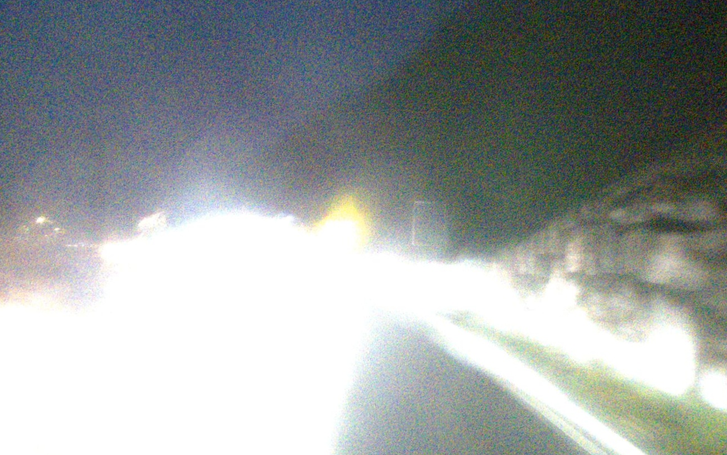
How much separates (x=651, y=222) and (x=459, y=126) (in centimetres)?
4899

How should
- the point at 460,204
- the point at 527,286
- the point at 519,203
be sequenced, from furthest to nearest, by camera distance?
the point at 460,204, the point at 519,203, the point at 527,286

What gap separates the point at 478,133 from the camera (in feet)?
122

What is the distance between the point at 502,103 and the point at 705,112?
52.7 feet

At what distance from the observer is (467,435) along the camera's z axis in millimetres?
7846

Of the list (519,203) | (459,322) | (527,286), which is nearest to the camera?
(527,286)

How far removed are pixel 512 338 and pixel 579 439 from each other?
24.7 feet

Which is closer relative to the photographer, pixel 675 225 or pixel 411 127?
pixel 675 225

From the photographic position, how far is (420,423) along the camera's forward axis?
8.38 m

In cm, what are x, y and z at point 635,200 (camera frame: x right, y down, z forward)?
(342, -32, 1127)

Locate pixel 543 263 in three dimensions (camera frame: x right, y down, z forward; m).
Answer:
(3.13, 0.59, 15.62)

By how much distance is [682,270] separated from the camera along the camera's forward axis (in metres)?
9.16

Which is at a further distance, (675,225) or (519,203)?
(519,203)

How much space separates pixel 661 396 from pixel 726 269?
135cm

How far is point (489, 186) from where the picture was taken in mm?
38977

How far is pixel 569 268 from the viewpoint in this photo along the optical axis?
45.4ft

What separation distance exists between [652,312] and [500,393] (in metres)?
1.92

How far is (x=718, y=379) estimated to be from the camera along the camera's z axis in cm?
788

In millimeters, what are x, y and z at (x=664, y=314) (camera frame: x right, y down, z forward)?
(3206, 883, 9504)

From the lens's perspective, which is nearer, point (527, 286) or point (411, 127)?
point (527, 286)

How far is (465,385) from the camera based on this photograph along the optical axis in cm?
1094

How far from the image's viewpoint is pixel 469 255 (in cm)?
3235

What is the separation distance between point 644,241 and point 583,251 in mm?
2801
